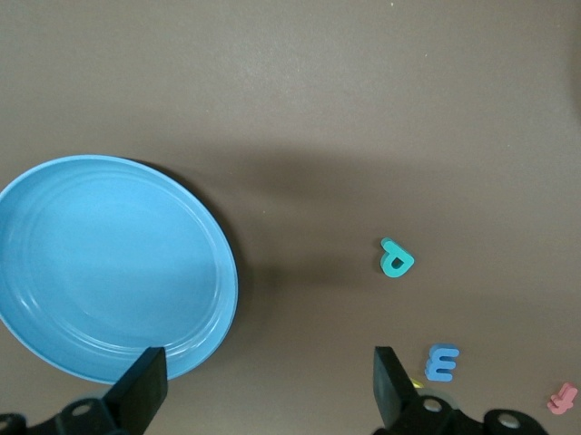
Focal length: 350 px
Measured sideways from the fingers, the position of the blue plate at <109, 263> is 5.6 inches to the left.
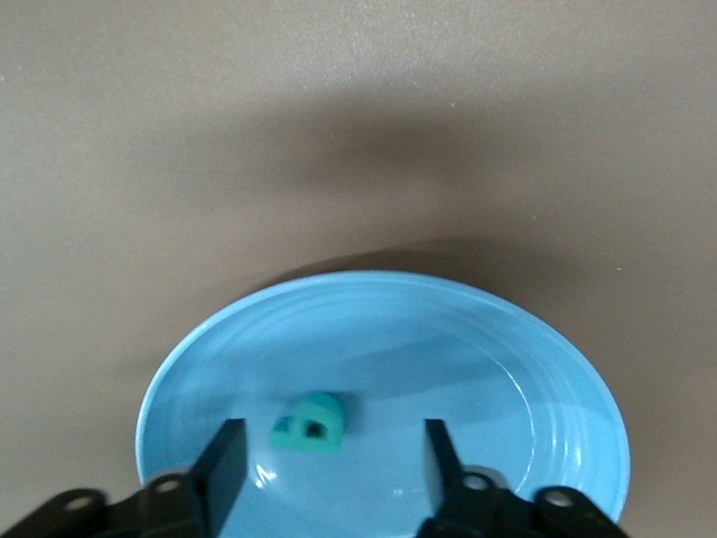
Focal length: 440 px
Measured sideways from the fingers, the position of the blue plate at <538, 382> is 3.1 inches to the right.
